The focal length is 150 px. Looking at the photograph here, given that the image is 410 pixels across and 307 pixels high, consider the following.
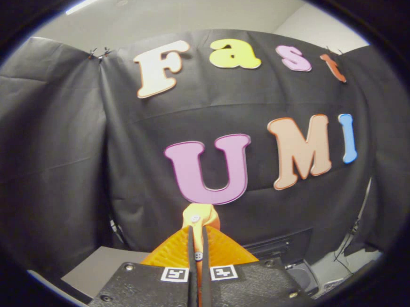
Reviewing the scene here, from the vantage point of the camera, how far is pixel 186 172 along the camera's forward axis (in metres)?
0.535

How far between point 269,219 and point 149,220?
1.599ft

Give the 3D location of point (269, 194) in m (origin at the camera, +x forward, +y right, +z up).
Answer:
(0.538, 0.248, -0.176)

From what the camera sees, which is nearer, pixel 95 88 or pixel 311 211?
pixel 95 88

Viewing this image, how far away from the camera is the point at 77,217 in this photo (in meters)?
0.317

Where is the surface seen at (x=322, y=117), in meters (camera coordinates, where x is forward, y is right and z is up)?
(0.512, 0.518, 0.192)

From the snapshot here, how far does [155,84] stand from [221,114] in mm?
278

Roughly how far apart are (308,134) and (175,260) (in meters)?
0.642

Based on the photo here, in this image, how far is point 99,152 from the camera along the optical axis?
44.6 centimetres

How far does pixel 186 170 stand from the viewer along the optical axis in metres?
0.534

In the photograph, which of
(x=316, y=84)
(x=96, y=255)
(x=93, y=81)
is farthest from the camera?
(x=316, y=84)

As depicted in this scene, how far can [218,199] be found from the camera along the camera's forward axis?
0.541 meters

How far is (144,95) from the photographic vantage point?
507mm

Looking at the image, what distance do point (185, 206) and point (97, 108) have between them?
543 millimetres

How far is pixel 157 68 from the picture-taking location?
49.7 centimetres

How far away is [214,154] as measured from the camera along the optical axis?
529mm

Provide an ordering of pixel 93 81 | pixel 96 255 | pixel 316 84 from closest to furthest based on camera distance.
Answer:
pixel 96 255 → pixel 93 81 → pixel 316 84

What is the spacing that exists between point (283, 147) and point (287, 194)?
219 millimetres

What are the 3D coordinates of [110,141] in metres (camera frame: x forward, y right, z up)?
(0.482, -0.342, 0.054)

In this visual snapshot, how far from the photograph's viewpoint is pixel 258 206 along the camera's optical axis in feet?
1.782

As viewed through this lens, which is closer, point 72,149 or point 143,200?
point 72,149

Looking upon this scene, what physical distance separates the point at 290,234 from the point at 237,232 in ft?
0.943
